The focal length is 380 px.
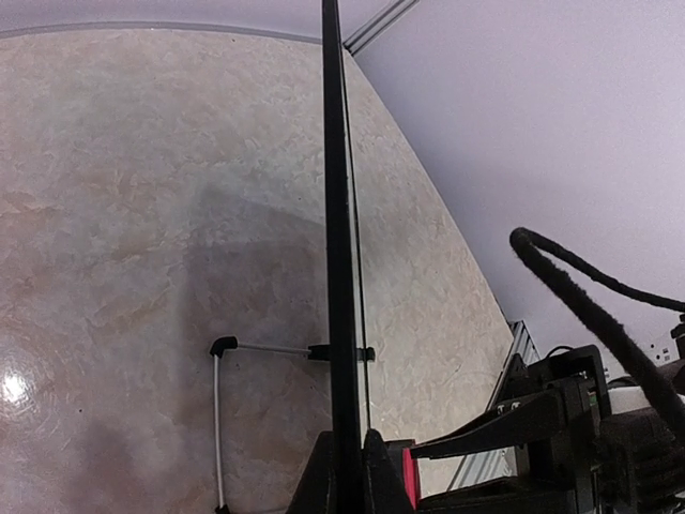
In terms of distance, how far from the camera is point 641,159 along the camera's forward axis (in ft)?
1.72

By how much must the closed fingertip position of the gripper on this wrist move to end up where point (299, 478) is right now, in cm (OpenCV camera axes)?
(-4.1, 14.7, 20.4)

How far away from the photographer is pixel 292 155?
18.26 inches

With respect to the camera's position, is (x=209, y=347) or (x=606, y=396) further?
(x=209, y=347)

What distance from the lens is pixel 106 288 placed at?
0.825 feet

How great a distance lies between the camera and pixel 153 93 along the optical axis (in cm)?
34.5

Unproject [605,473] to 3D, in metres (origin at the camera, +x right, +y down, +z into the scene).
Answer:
(0.117, 0.097, 0.121)

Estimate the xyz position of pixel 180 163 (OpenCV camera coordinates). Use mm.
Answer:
(-161, -93, 342)

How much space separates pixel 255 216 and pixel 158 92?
0.584 feet

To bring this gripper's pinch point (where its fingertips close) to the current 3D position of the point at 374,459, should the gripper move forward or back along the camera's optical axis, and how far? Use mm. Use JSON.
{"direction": "back", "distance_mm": 18}

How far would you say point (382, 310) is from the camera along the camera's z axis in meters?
0.47

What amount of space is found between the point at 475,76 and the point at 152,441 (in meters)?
0.77

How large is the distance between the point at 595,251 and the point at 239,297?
669mm

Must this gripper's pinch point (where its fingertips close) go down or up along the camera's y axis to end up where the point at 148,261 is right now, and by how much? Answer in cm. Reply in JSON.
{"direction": "up", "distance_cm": 4.7}

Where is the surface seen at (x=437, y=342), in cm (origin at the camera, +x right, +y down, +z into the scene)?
(13.5, 12.1, 52.5)

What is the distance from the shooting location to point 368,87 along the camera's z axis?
707 mm

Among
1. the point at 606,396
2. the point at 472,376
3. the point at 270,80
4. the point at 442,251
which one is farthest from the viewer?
the point at 442,251

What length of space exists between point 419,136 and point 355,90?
187 millimetres

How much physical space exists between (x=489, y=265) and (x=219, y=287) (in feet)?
2.06

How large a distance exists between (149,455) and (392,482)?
239mm

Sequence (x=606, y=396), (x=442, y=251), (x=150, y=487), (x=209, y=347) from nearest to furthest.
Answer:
(x=606, y=396) < (x=150, y=487) < (x=209, y=347) < (x=442, y=251)

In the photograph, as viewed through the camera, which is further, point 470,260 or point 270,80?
point 470,260

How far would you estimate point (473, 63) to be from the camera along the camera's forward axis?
65.4 centimetres

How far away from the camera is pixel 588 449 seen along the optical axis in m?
0.13

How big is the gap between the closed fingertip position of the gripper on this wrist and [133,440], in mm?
215

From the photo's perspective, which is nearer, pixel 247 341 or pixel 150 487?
pixel 150 487

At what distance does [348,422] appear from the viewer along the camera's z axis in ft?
0.24
